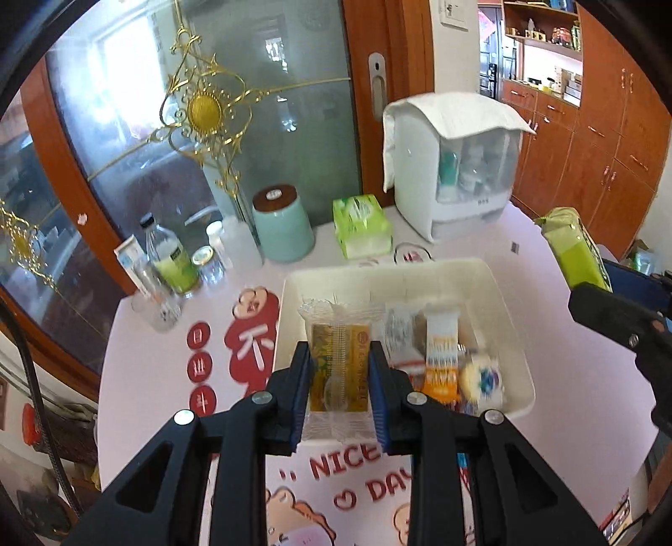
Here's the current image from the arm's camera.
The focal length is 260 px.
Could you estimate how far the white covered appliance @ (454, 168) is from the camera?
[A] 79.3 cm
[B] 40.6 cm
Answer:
B
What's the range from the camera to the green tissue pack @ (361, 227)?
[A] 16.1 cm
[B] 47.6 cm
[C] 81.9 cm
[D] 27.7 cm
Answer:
B
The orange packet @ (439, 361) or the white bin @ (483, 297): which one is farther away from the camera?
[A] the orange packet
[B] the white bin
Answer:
B
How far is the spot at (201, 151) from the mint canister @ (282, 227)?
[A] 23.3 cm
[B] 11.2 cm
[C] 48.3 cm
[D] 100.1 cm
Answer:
A
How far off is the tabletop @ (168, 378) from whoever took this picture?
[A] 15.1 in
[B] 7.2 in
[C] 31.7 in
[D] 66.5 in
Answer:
A
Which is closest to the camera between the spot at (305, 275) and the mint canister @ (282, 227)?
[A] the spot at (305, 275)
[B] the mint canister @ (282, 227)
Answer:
A
